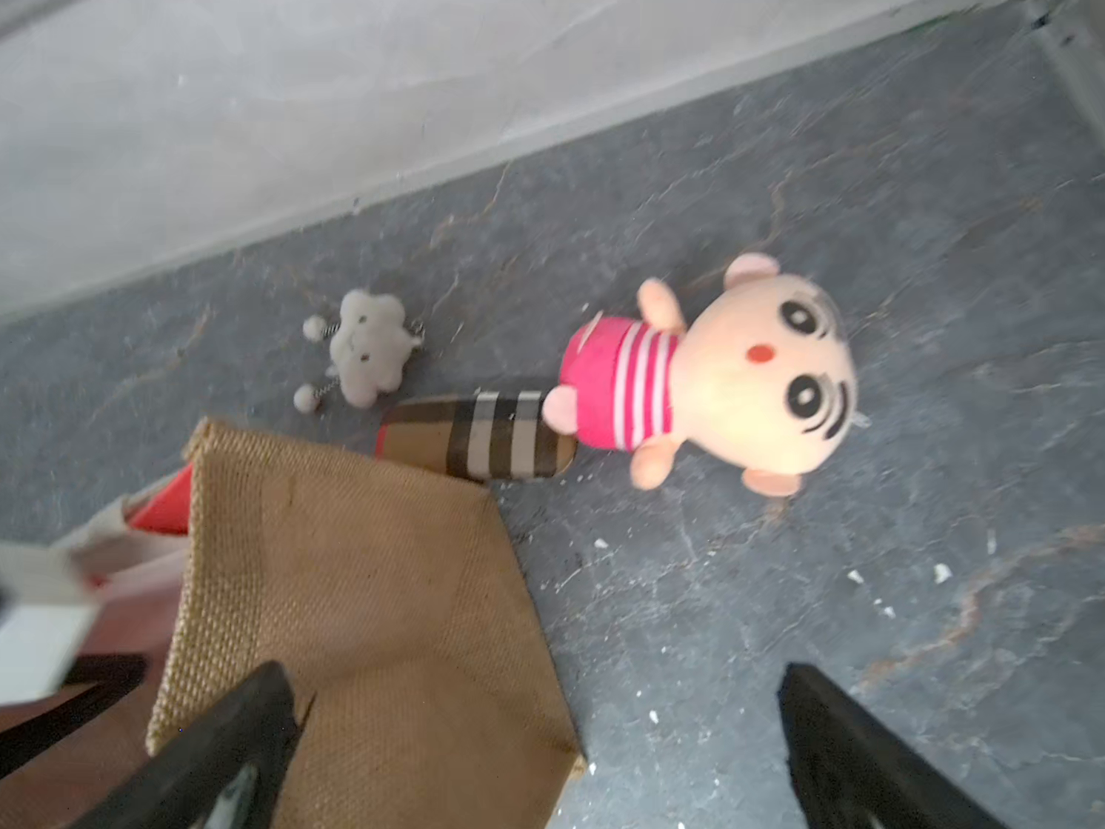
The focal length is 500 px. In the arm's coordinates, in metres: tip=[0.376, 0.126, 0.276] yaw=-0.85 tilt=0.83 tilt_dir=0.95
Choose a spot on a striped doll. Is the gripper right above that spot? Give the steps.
Striped doll: pixel (704, 378)
Where the gripper would land: (644, 616)
Gap right in the image ≈ 0.047 m
Gap up in the image ≈ 0.124 m
Image right, in the arm's axes = (cos(yaw), sin(yaw)) = (cos(-0.85), sin(-0.85)) = (0.660, -0.751)
Image up, in the arm's axes = (-sin(yaw), cos(yaw)) = (0.751, 0.660)
Move = gap right * image right + gap up * image up = 0.047 * (0.660, -0.751) + 0.124 * (0.751, 0.660) = (0.124, 0.047) m
New position = tip + move = (0.376, 0.126) + (0.124, 0.047) = (0.500, 0.173) m
Distance to move = sqrt(0.124^2 + 0.047^2) = 0.133 m
Lined up (within 0.02 m)? 0.133 >= 0.02, so no
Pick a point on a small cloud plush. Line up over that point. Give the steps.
Small cloud plush: pixel (366, 349)
Where the gripper would land: (644, 616)
Gap right in the image ≈ -0.208 m
Gap up in the image ≈ 0.186 m
Image right, in the arm's axes = (cos(yaw), sin(yaw)) = (cos(-0.85), sin(-0.85)) = (0.660, -0.751)
Image up, in the arm's axes = (-sin(yaw), cos(yaw)) = (0.751, 0.660)
Move = gap right * image right + gap up * image up = -0.208 * (0.660, -0.751) + 0.186 * (0.751, 0.660) = (0.002, 0.279) m
New position = tip + move = (0.376, 0.126) + (0.002, 0.279) = (0.378, 0.405) m
Distance to move = sqrt(0.002^2 + 0.279^2) = 0.279 m
Lined up before the move (within 0.02 m)? 0.279 >= 0.02, so no
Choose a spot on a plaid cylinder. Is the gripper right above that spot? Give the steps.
Plaid cylinder: pixel (481, 435)
Where the gripper would land: (644, 616)
Gap right in the image ≈ -0.108 m
Gap up in the image ≈ 0.113 m
Image right, in the arm's axes = (cos(yaw), sin(yaw)) = (cos(-0.85), sin(-0.85)) = (0.660, -0.751)
Image up, in the arm's axes = (-sin(yaw), cos(yaw)) = (0.751, 0.660)
Move = gap right * image right + gap up * image up = -0.108 * (0.660, -0.751) + 0.113 * (0.751, 0.660) = (0.014, 0.156) m
New position = tip + move = (0.376, 0.126) + (0.014, 0.156) = (0.390, 0.282) m
Distance to move = sqrt(0.014^2 + 0.156^2) = 0.157 m
Lined up (within 0.02 m)? 0.157 >= 0.02, so no
